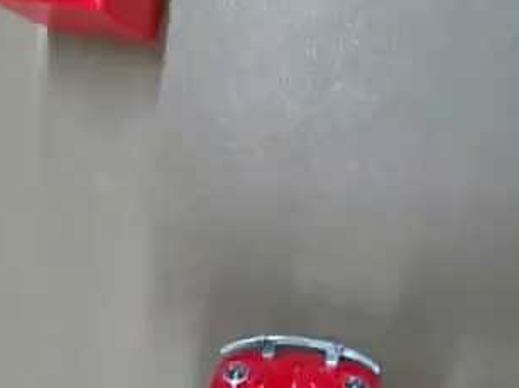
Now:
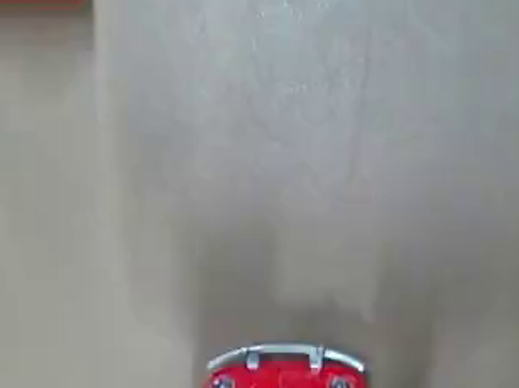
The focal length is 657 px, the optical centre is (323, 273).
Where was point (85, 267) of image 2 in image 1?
[115, 301]
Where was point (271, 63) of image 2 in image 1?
[328, 134]
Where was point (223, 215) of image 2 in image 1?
[259, 272]
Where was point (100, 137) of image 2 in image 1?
[149, 178]
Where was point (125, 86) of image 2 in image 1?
[182, 133]
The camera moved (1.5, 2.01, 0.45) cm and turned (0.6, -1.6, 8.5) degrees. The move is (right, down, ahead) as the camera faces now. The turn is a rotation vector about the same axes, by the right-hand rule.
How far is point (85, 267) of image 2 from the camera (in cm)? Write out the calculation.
Match in image 1: (115, 301)
Lens distortion: small
With the camera's turn undone = (115, 301) rotated by (-0.6, 1.6, -8.5) degrees = (142, 336)
Shift in y = 336 - 267 = 69 px
Pixels from centre = 336 - 273 = 63 px
Depth = (focal length × move down - pixels from centre × move ahead) / shift = (657 × 2.01 - 63 × 0.45) / 69 = (1320.57 - 28.35) / 69 = 1292.22 / 69 = 18.7 cm
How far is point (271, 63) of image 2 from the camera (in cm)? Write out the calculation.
Match in image 1: (328, 134)
Lens distortion: small
With the camera's turn undone = (328, 134) rotated by (-0.6, 1.6, -8.5) degrees = (326, 141)
Shift in y = 141 - 63 = 78 px
Pixels from centre = 141 - 273 = -132 px
Depth = (focal length × move down - pixels from centre × move ahead) / shift = (657 × 2.01 - (-132) × 0.45) / 78 = (1320.57 - (-59.4)) / 78 = 1379.97 / 78 = 17.7 cm
